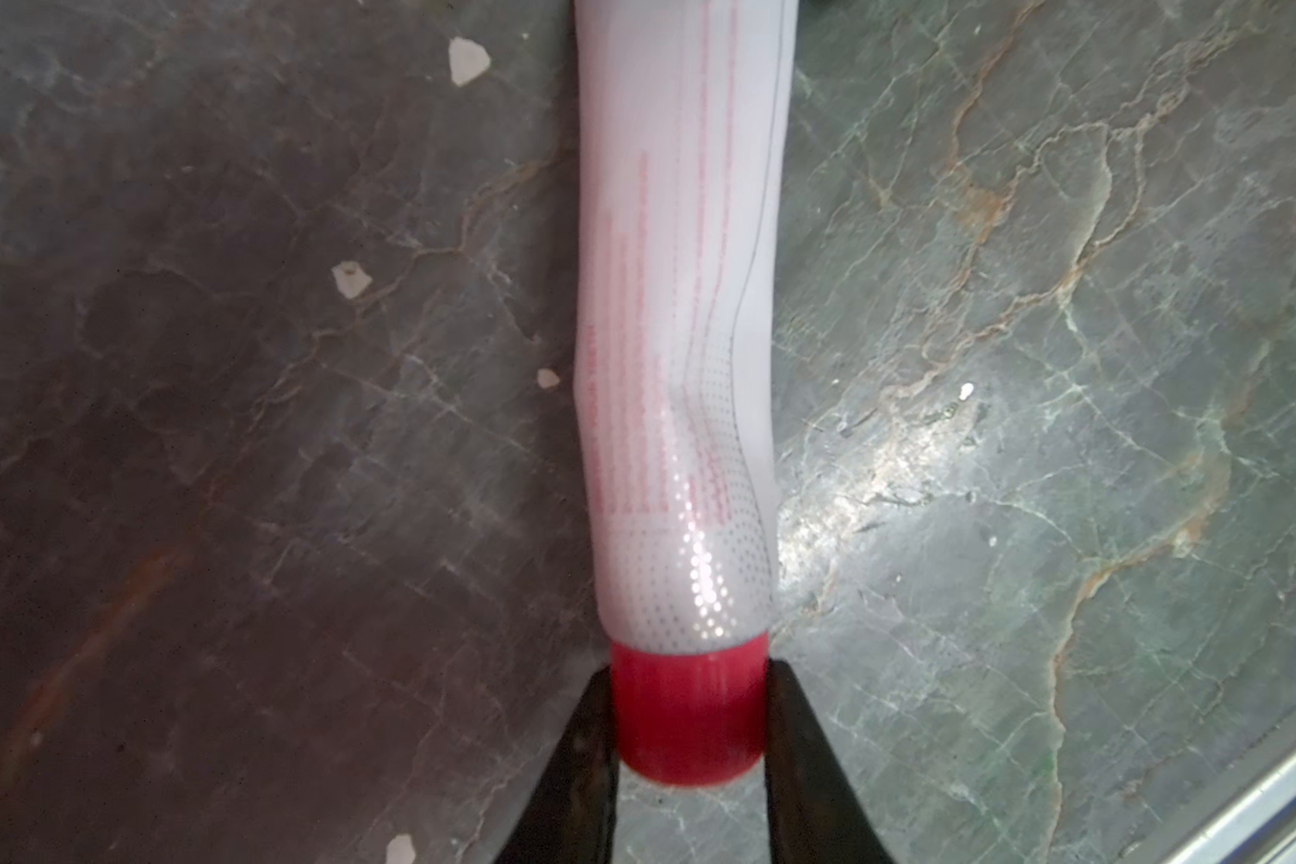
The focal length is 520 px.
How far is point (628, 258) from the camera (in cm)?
8.6
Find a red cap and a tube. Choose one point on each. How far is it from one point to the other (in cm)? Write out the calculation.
Red cap: pixel (687, 701), depth ≈ 7.7 cm
Tube: pixel (687, 4), depth ≈ 8.8 cm
Gap in the image plane ≈ 10.4 cm
Depth gap = 8.8 − 7.7 = 1.1 cm
Straight-line distance = √(gap in the image plane² + depth gap²) = √(10.4² + 1.1²) = 10.5 cm
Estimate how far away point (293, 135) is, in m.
0.106
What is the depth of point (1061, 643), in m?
0.128
